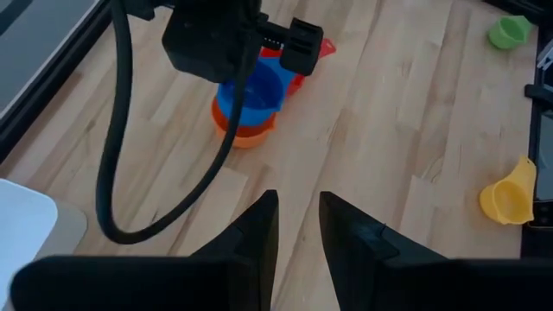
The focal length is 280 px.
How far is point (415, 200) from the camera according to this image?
42.5cm

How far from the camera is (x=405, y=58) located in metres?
0.501

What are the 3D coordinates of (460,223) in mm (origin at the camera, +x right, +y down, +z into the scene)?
(279, 100, 426)

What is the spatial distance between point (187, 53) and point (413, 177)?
0.380 meters

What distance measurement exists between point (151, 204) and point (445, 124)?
1.569 ft

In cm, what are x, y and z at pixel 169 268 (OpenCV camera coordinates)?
(-1.3, 1.4, 3.4)

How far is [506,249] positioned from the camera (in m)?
0.426

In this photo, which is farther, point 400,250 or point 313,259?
point 313,259

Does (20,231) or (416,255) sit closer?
(416,255)

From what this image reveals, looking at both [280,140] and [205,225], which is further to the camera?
[280,140]

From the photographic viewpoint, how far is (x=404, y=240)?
69 mm

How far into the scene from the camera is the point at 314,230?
0.389 meters

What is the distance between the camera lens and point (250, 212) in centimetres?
8.3

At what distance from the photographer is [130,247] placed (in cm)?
34.7

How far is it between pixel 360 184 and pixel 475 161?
0.213 m

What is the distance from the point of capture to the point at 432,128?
18.42 inches

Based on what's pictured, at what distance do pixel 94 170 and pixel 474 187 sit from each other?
1.859 ft
